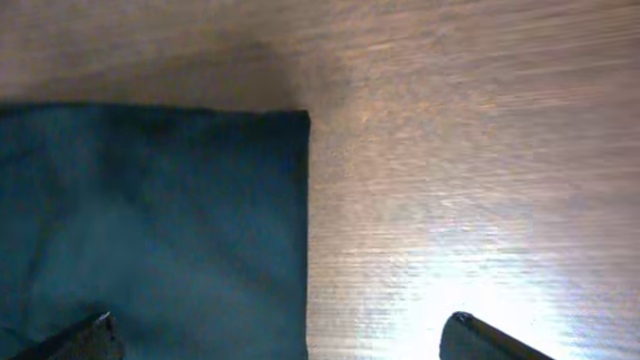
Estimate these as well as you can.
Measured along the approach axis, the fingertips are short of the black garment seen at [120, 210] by 4in.
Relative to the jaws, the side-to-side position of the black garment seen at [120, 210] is 3in left.
